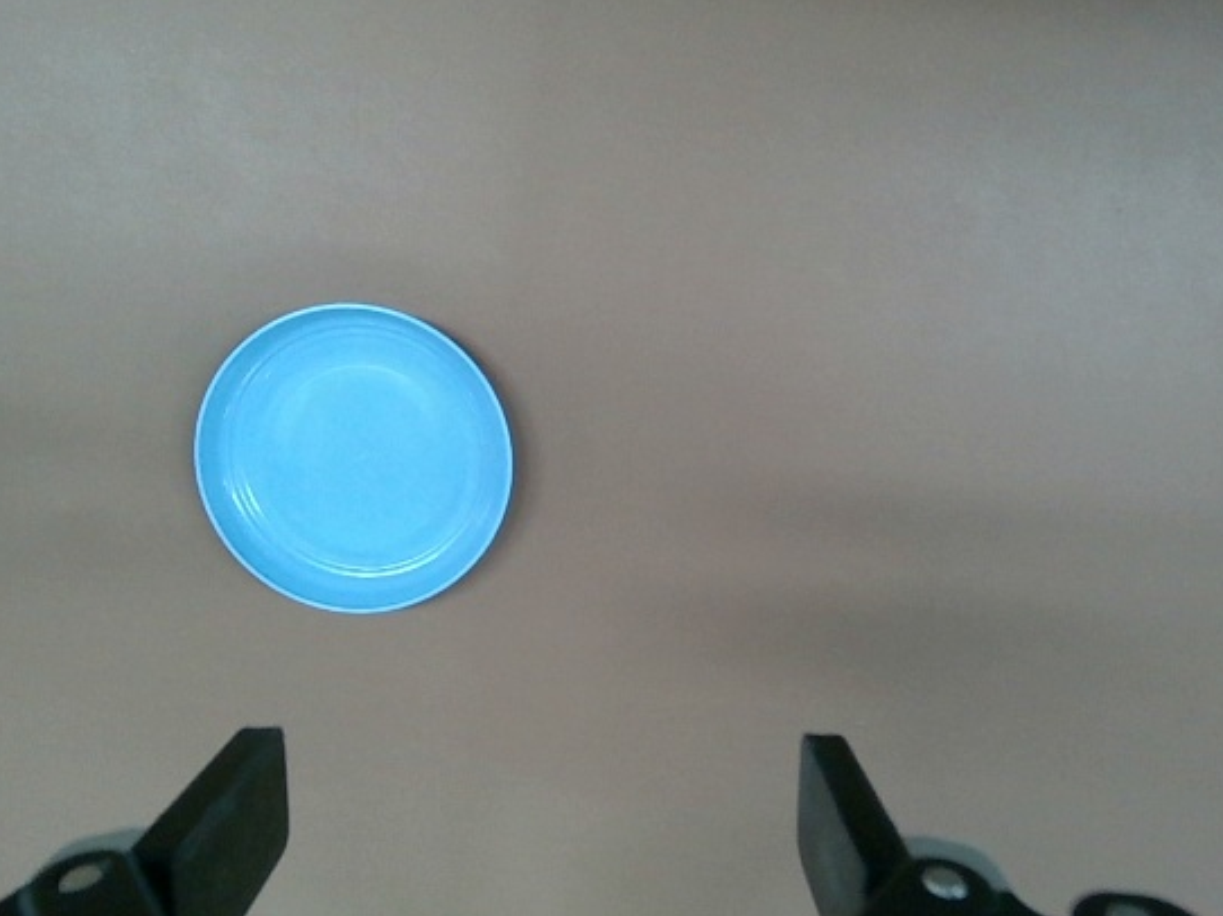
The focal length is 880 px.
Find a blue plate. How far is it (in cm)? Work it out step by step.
Pixel: (355, 445)
Endpoints: (195, 459), (511, 459)
Size in pixels = 511 − 195 = 316 px
Actual size ≈ 20.0 cm
Depth = focal length × actual size / size in pixels = 880 × 20.0 / 316 = 55.7 cm
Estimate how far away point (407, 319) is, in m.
0.539
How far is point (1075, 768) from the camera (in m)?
0.622
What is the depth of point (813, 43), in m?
0.542
